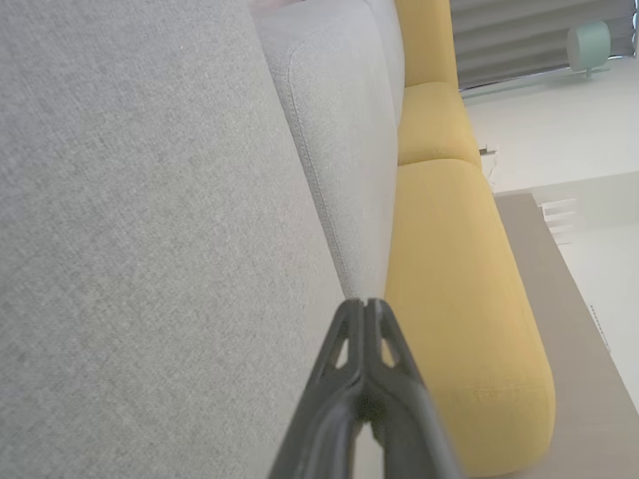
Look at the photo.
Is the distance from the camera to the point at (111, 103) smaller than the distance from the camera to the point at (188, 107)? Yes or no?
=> Yes
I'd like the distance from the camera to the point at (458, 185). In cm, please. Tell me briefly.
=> Roughly 142.0 centimetres.
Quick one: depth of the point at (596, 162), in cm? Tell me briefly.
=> About 194.8 centimetres from the camera.
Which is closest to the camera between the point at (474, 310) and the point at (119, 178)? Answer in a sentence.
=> I'd say the point at (119, 178).
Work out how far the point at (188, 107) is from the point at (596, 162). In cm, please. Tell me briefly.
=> ~221.8 centimetres
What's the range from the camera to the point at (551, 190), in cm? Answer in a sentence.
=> It's roughly 189.4 centimetres from the lens.
